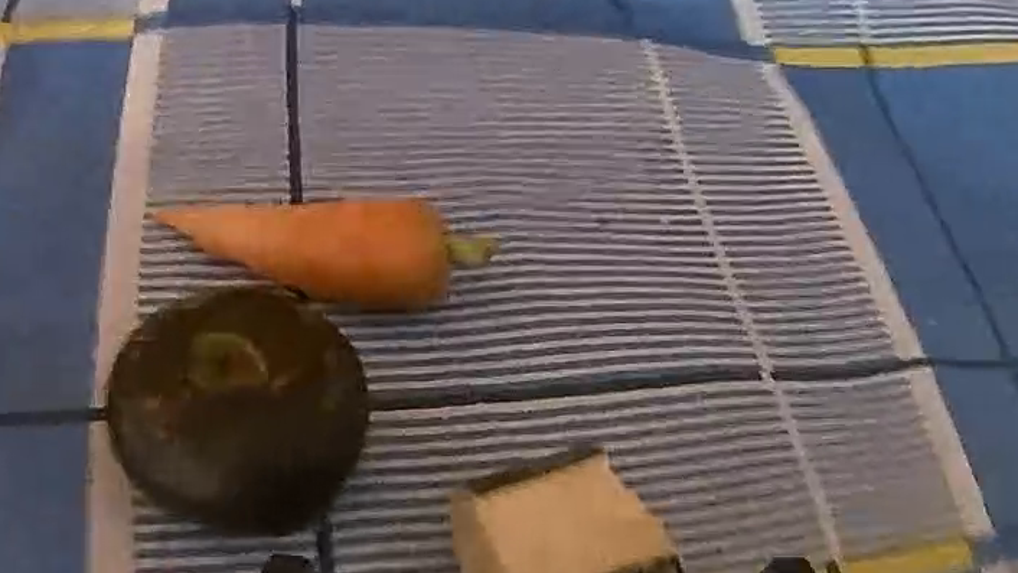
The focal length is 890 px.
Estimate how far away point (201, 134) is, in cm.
18.8
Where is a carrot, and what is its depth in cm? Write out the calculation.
Pixel: (372, 253)
Edge pixels: (206, 254), (492, 254)
Apparent size = 492 − 206 = 286 px
Actual size ≈ 5.7 cm
Depth = focal length × actual size ÷ apparent size = 890 × 5.7 ÷ 286 = 17.7 cm
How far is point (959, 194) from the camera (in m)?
0.242
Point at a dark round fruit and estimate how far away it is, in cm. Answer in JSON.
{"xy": [237, 397], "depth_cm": 13.4}
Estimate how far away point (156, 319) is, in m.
0.139
